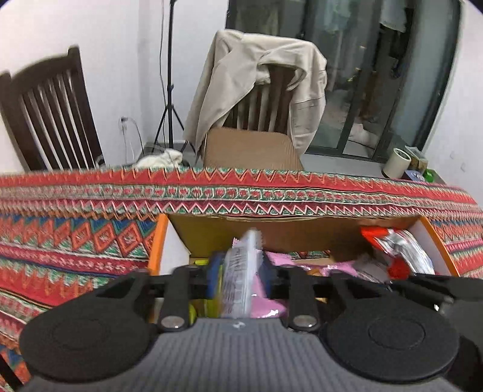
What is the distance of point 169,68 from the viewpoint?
3.619 ft

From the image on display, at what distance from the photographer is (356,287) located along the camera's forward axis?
0.08 metres

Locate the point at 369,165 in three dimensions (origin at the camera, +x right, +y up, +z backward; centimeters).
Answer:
(129.0, 36.2, -196.8)

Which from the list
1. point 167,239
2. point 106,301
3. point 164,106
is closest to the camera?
point 106,301

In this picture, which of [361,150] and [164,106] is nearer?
[164,106]

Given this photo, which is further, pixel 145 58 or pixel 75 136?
pixel 145 58

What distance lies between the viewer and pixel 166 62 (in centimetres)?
118.0

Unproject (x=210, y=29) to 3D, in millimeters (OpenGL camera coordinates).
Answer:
(-190, 1118, -1147)

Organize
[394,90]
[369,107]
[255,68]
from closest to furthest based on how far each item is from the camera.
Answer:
1. [255,68]
2. [394,90]
3. [369,107]

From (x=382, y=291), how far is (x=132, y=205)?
0.30m

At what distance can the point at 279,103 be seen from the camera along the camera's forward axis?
0.92 meters

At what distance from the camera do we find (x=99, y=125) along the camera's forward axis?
0.88 metres

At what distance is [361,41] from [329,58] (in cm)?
34.7

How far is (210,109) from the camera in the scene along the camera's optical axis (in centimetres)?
87.4

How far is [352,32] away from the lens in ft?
4.35

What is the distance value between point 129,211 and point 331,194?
31.2 cm

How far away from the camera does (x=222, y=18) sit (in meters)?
1.10

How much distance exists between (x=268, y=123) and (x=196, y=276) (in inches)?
38.58

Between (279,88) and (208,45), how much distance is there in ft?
2.42

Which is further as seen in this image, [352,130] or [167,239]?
[352,130]

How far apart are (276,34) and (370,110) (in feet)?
4.10

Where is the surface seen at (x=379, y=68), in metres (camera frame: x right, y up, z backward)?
(1.382, 1.313, -1.627)

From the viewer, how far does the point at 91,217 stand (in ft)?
0.86
